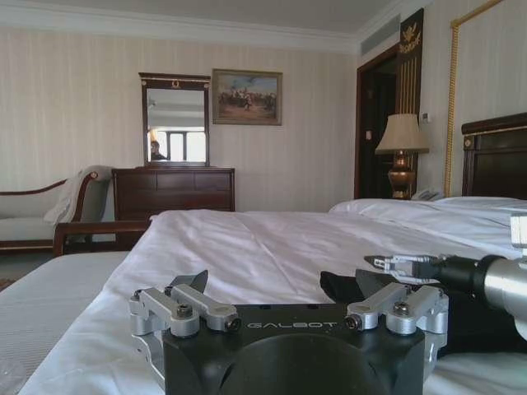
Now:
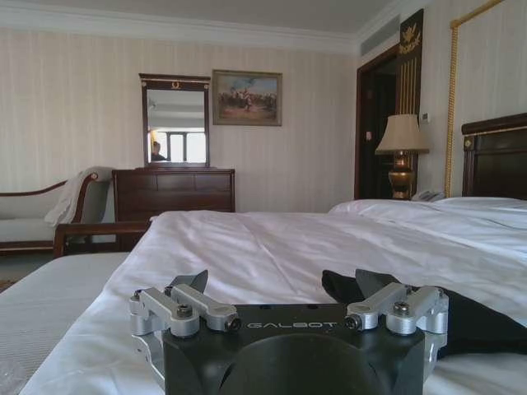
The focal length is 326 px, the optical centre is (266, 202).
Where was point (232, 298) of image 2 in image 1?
[232, 298]
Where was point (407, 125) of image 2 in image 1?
[407, 125]
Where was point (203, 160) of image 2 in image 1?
[203, 160]
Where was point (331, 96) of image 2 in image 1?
[331, 96]
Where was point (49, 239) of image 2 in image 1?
[49, 238]
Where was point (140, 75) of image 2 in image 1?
[140, 74]
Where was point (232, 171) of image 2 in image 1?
[232, 170]
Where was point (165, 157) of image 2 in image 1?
[165, 156]
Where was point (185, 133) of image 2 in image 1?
[185, 132]
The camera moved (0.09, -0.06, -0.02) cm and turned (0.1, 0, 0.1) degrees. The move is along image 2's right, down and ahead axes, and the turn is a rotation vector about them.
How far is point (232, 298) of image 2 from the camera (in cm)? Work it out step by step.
Same point in image 1: (232, 298)
Lens distortion: small
With the camera's turn undone = (232, 298) rotated by (-0.1, 0, -0.1) degrees = (232, 299)
Shift in y = 299 - 298 = 1 px, too small to triangulate
Depth by eye ≈ 59.9 cm
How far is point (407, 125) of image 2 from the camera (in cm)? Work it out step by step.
Same point in image 1: (407, 125)
Lens distortion: small
With the camera's turn undone = (407, 125) rotated by (-0.1, 0, -0.1) degrees = (407, 125)
Shift in x = 407 - 407 = 0 px, too small to triangulate
Depth by eye ≈ 267.2 cm
